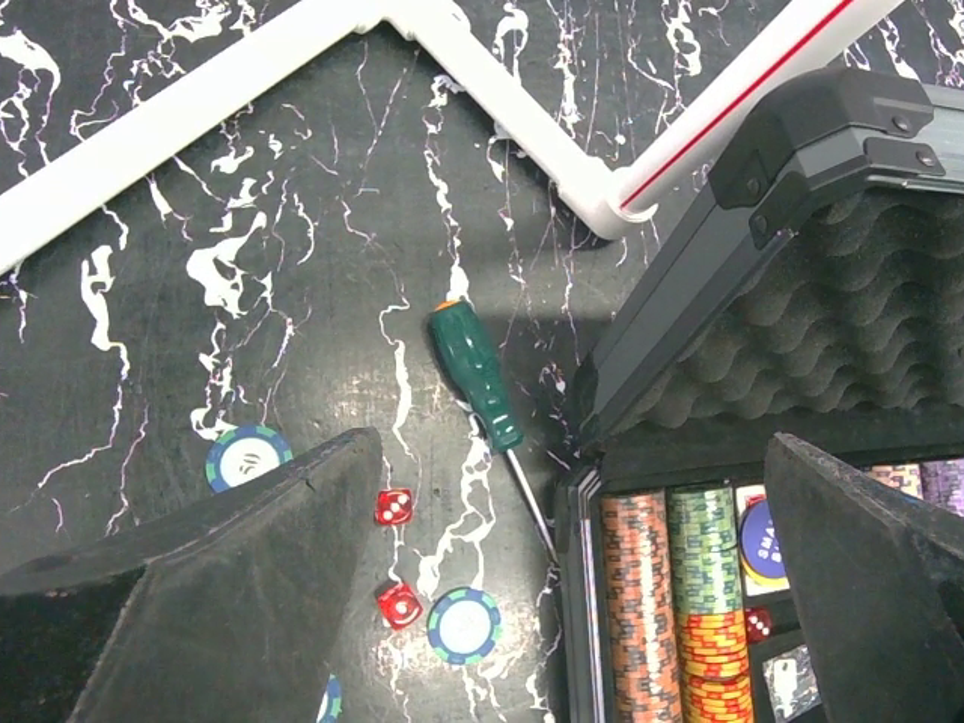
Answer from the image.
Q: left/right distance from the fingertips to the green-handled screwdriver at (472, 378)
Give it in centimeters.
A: Left: 5.7cm.
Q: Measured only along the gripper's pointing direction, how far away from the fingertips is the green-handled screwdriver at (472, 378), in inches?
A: About 5.5in.
